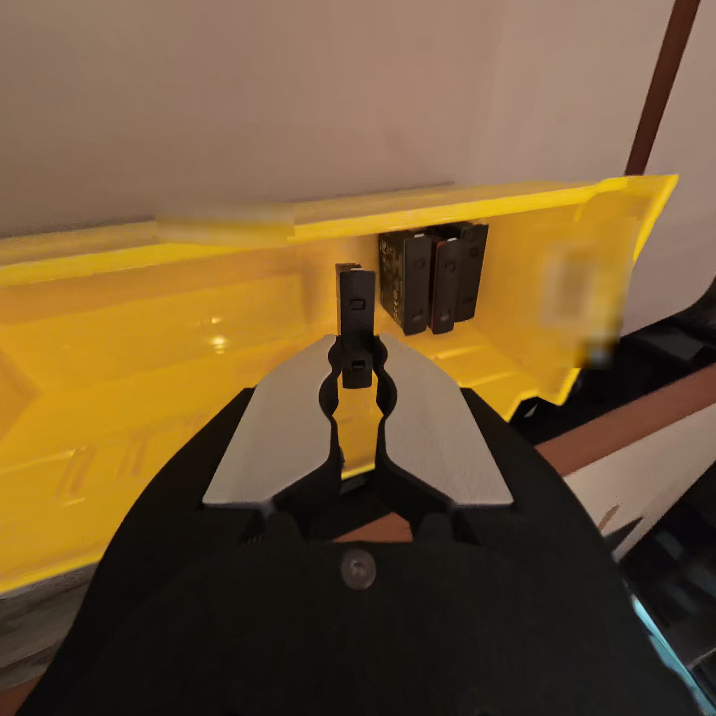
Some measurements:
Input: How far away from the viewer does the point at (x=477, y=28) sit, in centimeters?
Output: approximately 14.5 centimeters
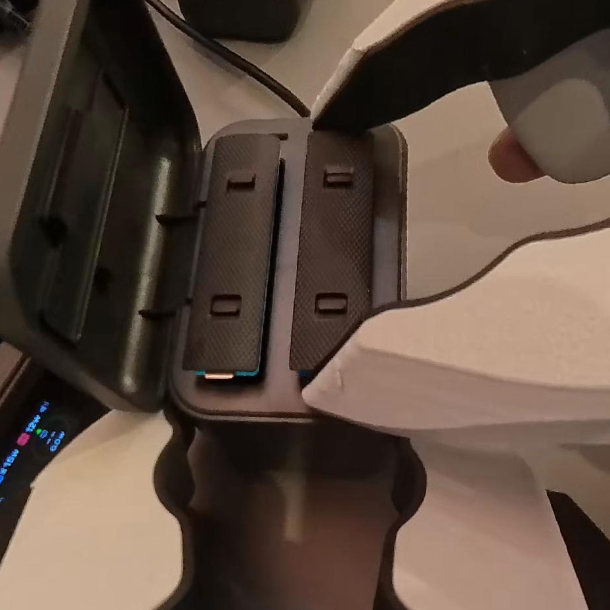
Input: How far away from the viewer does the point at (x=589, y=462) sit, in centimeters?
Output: approximately 13.5 centimeters
